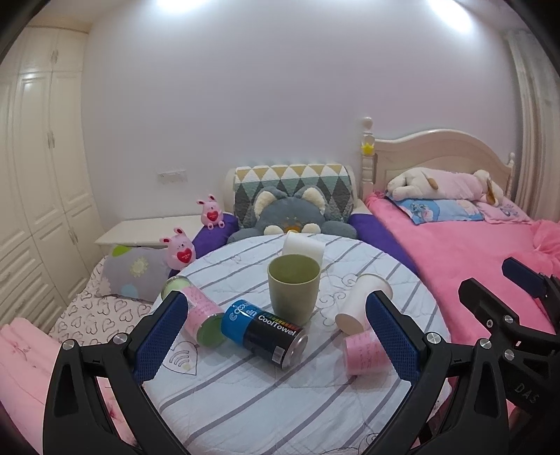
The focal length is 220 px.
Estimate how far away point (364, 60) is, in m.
0.924
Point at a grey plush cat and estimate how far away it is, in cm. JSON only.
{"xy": [279, 214], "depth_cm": 104.6}
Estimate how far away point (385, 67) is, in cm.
92.9
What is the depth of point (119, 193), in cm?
141.1
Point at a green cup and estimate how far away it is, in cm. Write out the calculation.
Position in the image: (294, 275)
Edge pixels: (268, 286), (317, 292)
Span in the image = √((317 - 268)² + (292 - 286)²) = 49 px
Actual span ≈ 7.1 cm
Depth = focal length × actual span / span in the image = 220 × 7.1 / 49 = 31.9 cm
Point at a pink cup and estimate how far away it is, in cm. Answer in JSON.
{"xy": [364, 352], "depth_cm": 21.3}
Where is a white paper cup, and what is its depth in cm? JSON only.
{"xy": [350, 320], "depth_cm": 27.7}
